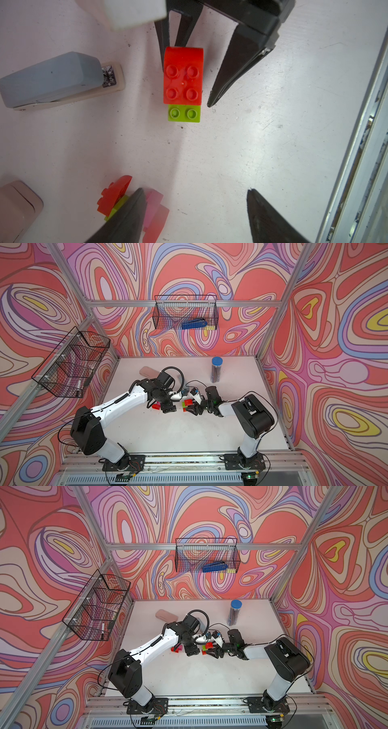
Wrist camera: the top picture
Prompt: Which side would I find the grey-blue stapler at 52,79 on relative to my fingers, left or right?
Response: Confirmed: left.

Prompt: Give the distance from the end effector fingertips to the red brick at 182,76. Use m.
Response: About 0.090 metres straight-line.

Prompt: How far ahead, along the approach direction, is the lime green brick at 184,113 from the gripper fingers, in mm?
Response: 56 millimetres ahead.

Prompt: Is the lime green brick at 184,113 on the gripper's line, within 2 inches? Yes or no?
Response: Yes.

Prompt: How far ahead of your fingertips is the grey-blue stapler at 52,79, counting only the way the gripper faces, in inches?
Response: The grey-blue stapler at 52,79: 3.6 inches.

